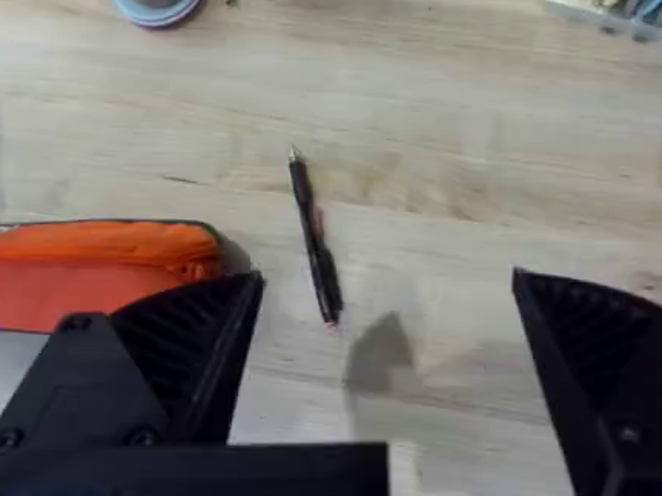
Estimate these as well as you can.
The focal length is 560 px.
(1) How much distance separates the camera from point (484, 347), in cm? Reply in plain English.
Solution: Seen from the camera, point (484, 347) lies at a depth of 39.1 cm.
(2) Where along the depth axis is point (536, 254), counting from the camera, in cm? Reply in plain English.
Solution: Point (536, 254) is at a depth of 39.9 cm.
(3) Tell me the distance between the camera and point (519, 330). (in cm) Reply in plain English.
Solution: Looking through the camera, point (519, 330) is about 38.9 cm away.
(4) From where this photo was taken, how far away is point (309, 340), in cm? Reply in plain English.
Solution: The estimated depth of point (309, 340) from the camera is 41.4 cm.
